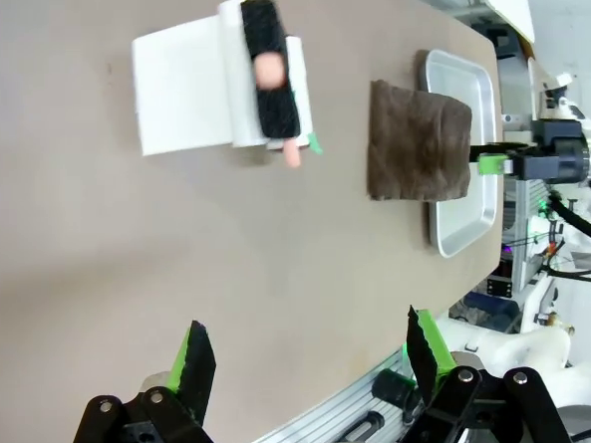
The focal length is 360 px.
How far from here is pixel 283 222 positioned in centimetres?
38.7

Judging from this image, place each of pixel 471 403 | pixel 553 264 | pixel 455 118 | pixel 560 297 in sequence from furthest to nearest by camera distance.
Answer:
pixel 560 297
pixel 553 264
pixel 455 118
pixel 471 403

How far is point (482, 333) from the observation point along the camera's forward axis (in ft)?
2.612

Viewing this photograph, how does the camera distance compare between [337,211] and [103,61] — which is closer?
[103,61]

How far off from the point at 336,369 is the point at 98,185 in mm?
385

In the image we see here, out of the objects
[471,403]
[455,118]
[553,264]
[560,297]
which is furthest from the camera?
[560,297]

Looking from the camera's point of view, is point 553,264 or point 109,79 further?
point 553,264

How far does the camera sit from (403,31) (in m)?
0.506

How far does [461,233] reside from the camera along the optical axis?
677mm

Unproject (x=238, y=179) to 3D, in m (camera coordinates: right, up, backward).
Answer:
(-0.056, 0.041, -0.347)

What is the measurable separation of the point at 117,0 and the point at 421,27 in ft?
1.621

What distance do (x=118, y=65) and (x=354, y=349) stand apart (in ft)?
1.506

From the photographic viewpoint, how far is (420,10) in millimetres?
536

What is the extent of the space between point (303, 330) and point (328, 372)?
0.092 meters

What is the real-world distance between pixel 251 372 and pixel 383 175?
29.9 cm

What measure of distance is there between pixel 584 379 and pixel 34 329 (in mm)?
960

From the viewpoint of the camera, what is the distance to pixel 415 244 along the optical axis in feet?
1.870

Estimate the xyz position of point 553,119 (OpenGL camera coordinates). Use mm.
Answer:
(312, 128, -348)

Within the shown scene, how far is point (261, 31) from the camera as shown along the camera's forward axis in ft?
0.567

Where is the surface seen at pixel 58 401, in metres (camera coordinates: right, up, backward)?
(-0.210, -0.154, -0.239)

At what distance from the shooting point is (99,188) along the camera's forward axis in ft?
0.857

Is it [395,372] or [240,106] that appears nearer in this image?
[240,106]

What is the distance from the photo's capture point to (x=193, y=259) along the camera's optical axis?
0.323 metres
